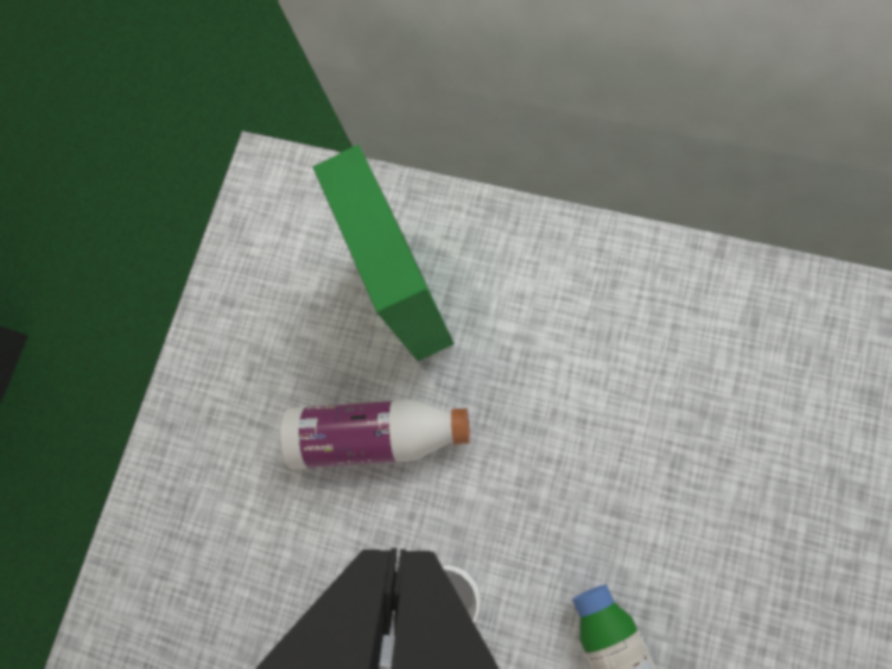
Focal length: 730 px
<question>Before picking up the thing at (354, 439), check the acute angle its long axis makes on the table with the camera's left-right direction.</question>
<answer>about 3°</answer>
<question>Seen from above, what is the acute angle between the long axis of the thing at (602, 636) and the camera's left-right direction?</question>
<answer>about 67°</answer>
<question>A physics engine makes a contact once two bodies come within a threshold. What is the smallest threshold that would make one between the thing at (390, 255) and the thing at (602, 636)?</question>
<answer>about 9.2 inches</answer>
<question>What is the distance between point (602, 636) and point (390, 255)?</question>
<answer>about 12.7 inches</answer>
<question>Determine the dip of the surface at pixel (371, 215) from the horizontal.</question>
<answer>about 0°</answer>
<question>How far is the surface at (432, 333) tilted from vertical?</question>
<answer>about 0°</answer>
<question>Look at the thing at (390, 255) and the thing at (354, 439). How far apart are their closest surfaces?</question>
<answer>about 1.5 inches</answer>
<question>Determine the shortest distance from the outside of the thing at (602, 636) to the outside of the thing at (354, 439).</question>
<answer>about 5.7 inches</answer>
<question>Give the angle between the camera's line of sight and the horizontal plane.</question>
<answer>about 75°</answer>
